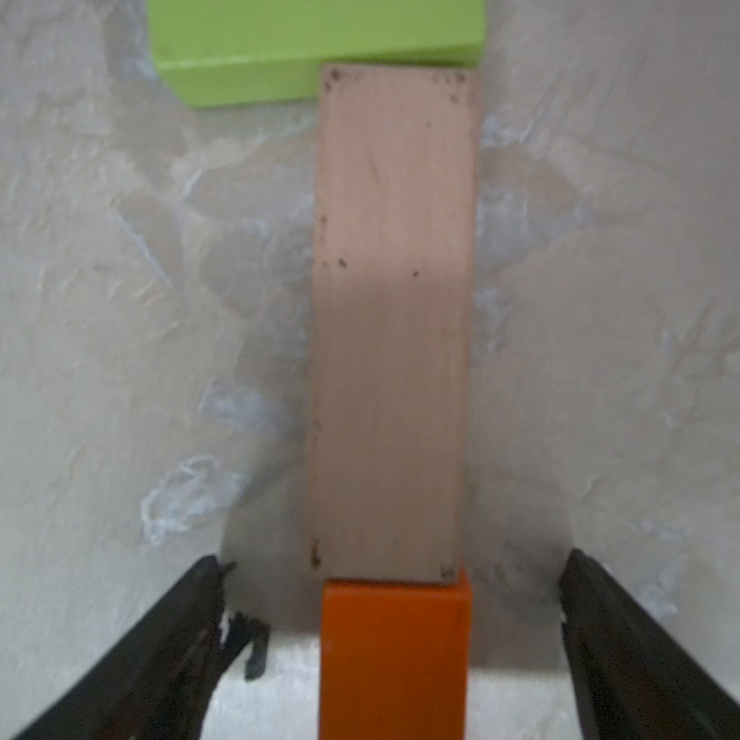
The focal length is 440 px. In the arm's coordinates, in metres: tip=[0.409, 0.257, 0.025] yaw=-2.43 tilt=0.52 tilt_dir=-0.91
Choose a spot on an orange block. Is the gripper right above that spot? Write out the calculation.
Orange block: pixel (396, 629)
Going straight down, the gripper lands at: (398, 595)
Error right in the picture ~ -0.001 m
Error up in the picture ~ -0.002 m
Picture right, in the arm's axes = (cos(yaw), sin(yaw)) = (cos(-2.43), sin(-2.43)) = (-0.757, -0.653)
Picture up, in the arm's axes = (-sin(yaw), cos(yaw)) = (0.653, -0.757)
Move = error right * picture right + error up * picture up = -0.001 * (-0.757, -0.653) + (-0.002) * (0.653, -0.757) = (-0.001, 0.002) m
Target = tip + move = (0.409, 0.257) + (-0.001, 0.002) = (0.408, 0.259) m
Length of the move = sqrt((-0.001)**2 + 0.002**2) = 0.002 m
Lined up (within 0.02 m)? 0.002 < 0.02, so yes
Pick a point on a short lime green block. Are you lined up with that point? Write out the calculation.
Short lime green block: pixel (251, 14)
Going straight down, the gripper lands at: (398, 595)
Error right in the picture ~ -0.029 m
Error up in the picture ~ 0.106 m
Picture right, in the arm's axes = (cos(yaw), sin(yaw)) = (cos(-2.43), sin(-2.43)) = (-0.757, -0.653)
Picture up, in the arm's axes = (-sin(yaw), cos(yaw)) = (0.653, -0.757)
Move = error right * picture right + error up * picture up = -0.029 * (-0.757, -0.653) + 0.106 * (0.653, -0.757) = (0.091, -0.061) m
Target = tip + move = (0.409, 0.257) + (0.091, -0.061) = (0.500, 0.196) m
Length of the move = sqrt(0.091**2 + (-0.061)**2) = 0.110 m
Lined up (within 0.02 m)? 0.110 >= 0.02, so no
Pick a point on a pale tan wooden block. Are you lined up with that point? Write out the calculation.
Pale tan wooden block: pixel (400, 116)
Going straight down, the gripper lands at: (398, 595)
Error right in the picture ~ -0.002 m
Error up in the picture ~ 0.089 m
Picture right, in the arm's axes = (cos(yaw), sin(yaw)) = (cos(-2.43), sin(-2.43)) = (-0.757, -0.653)
Picture up, in the arm's axes = (-sin(yaw), cos(yaw)) = (0.653, -0.757)
Move = error right * picture right + error up * picture up = -0.002 * (-0.757, -0.653) + 0.089 * (0.653, -0.757) = (0.060, -0.066) m
Target = tip + move = (0.409, 0.257) + (0.060, -0.066) = (0.469, 0.191) m
Length of the move = sqrt(0.060**2 + (-0.066)**2) = 0.089 m
Lined up (within 0.02 m)? 0.089 >= 0.02, so no
